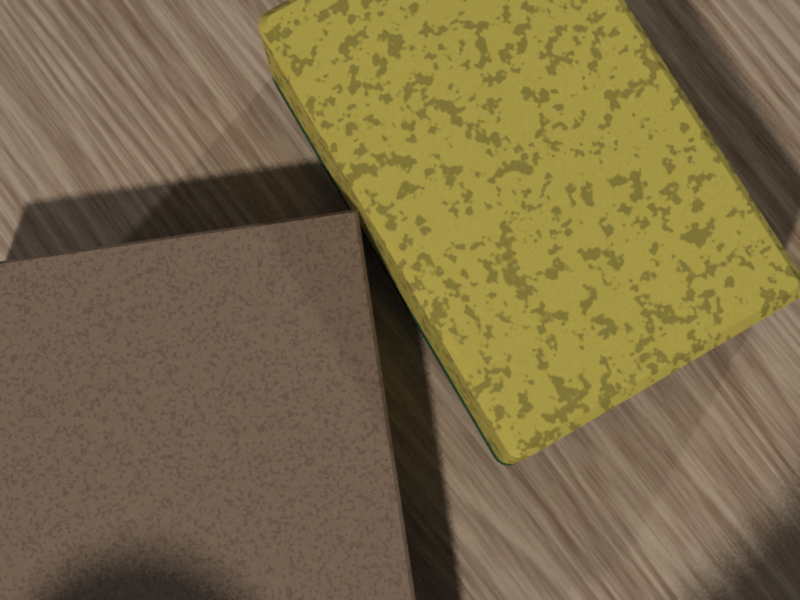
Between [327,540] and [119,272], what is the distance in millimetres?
73

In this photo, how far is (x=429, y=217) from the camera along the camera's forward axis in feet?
0.864

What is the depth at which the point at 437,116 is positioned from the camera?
0.877 feet

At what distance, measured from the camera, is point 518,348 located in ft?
0.849

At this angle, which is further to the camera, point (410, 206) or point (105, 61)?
point (105, 61)

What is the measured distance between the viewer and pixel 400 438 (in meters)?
0.292

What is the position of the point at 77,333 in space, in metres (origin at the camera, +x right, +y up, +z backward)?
(-0.069, -0.007, -0.271)

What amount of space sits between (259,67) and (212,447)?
0.097 m

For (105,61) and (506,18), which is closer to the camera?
(506,18)

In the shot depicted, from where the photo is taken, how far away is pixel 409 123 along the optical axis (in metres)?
0.267

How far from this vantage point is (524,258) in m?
0.262

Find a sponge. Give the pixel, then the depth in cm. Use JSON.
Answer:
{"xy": [530, 197], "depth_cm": 26.4}

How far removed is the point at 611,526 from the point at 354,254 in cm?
8.6

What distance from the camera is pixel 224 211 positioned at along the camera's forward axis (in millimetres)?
301

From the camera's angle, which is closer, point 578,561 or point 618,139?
point 618,139

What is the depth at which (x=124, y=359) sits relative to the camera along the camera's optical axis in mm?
270

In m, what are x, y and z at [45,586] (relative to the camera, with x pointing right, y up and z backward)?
(-0.074, -0.060, -0.262)

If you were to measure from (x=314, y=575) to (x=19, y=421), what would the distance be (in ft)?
0.232
